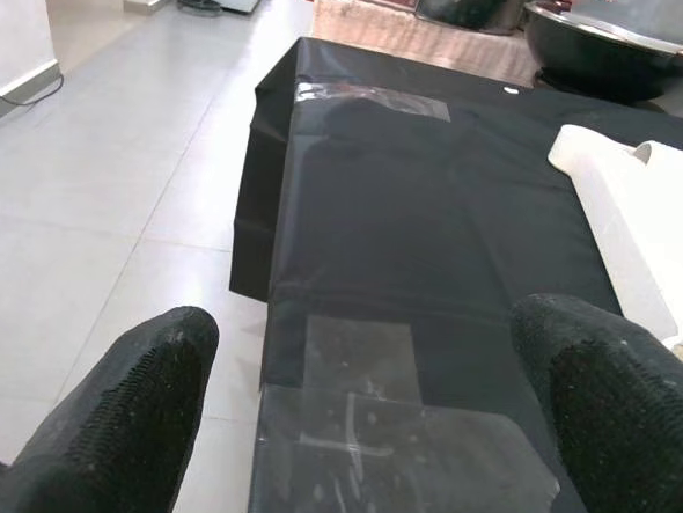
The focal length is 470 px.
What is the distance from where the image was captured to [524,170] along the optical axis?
467mm

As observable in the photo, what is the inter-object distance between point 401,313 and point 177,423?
0.213 m

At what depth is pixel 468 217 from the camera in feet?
1.249

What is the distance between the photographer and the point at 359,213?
356 mm

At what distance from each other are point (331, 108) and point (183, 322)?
43.3cm

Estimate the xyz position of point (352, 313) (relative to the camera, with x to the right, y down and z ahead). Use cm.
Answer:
(0.6, 3.3, 27.3)

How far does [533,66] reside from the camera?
1039mm

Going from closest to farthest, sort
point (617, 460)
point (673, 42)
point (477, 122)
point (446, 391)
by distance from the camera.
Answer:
point (617, 460) < point (446, 391) < point (477, 122) < point (673, 42)

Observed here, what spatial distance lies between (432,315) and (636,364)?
21.9cm

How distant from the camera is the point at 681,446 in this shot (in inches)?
2.34

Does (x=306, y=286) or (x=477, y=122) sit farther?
(x=477, y=122)

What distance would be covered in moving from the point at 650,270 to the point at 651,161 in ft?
0.529

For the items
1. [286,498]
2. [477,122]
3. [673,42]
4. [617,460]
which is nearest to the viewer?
[617,460]

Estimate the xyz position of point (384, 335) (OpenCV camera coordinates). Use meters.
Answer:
(0.024, 0.044, 0.265)

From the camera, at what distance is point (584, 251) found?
0.369 m

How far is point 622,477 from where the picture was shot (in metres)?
0.068

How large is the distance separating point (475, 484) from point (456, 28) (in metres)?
1.000

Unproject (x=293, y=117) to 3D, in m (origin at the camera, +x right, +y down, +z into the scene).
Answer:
(-0.047, -0.135, 0.460)

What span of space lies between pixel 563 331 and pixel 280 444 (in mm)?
151

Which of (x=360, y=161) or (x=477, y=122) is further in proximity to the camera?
(x=477, y=122)

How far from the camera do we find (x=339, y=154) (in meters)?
0.419

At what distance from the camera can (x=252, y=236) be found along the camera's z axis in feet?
2.834

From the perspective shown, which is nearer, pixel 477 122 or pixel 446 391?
pixel 446 391
